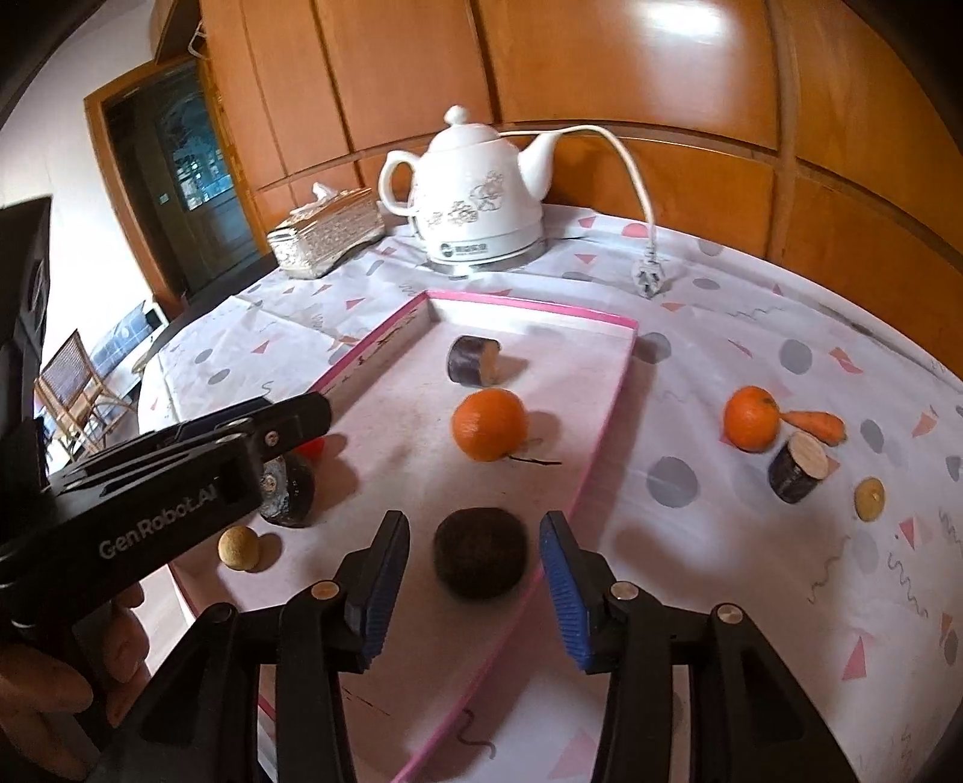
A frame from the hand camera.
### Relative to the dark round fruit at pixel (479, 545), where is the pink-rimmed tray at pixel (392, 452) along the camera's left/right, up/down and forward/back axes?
left by 5.3 cm, up by 3.1 cm, forward by 7.9 cm

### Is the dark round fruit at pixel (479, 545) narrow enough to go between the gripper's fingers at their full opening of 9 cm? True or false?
true

